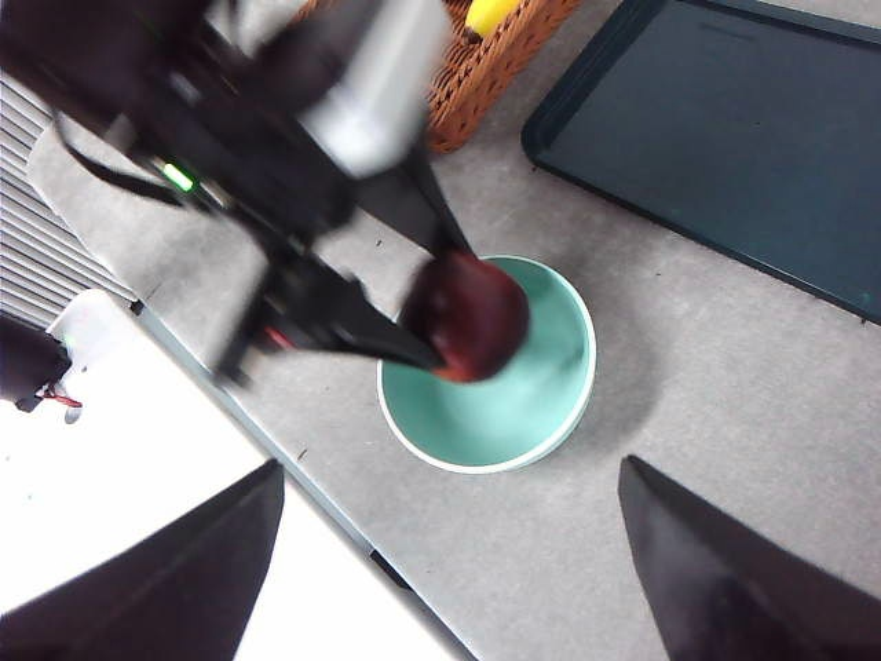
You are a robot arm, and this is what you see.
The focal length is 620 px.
What's the z-distance of the plum at pixel (474, 316) from the camera? (Unit: cm) Digits only. 26.0
Set the gripper width for the plum at pixel (474, 316): how wide is it? (Unit: cm) Digits only. 5.5
